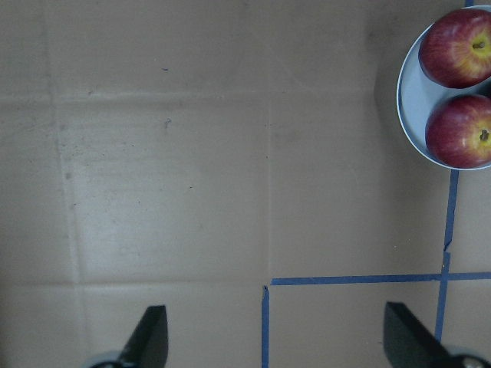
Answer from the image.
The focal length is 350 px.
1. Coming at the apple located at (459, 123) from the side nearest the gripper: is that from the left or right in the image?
left
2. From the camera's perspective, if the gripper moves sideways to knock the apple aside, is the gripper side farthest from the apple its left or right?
left
